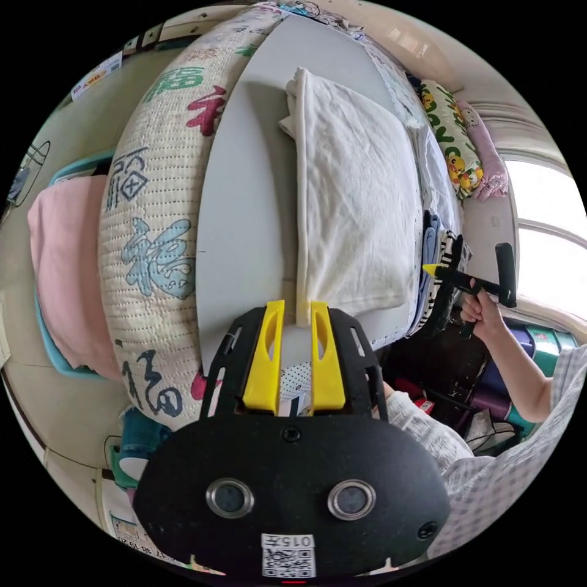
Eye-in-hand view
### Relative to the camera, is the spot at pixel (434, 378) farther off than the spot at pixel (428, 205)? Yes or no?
Yes

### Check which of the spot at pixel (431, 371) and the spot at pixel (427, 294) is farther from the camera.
The spot at pixel (431, 371).

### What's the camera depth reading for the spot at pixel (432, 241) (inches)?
I'd estimate 17.3 inches.

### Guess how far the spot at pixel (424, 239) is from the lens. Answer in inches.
Depth: 17.8 inches.

